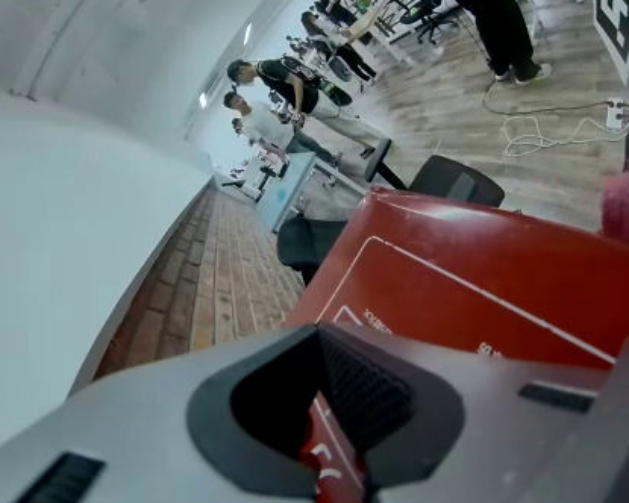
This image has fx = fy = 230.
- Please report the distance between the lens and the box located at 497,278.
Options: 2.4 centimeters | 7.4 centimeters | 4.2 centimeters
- 7.4 centimeters
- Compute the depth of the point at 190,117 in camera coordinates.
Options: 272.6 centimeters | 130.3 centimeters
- 272.6 centimeters
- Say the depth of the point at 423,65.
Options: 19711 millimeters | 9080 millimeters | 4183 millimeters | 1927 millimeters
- 1927 millimeters
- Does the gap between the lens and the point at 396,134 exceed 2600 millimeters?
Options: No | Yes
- No
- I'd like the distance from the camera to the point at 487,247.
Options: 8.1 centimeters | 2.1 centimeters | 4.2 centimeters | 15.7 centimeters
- 8.1 centimeters
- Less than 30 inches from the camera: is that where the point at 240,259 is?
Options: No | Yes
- No
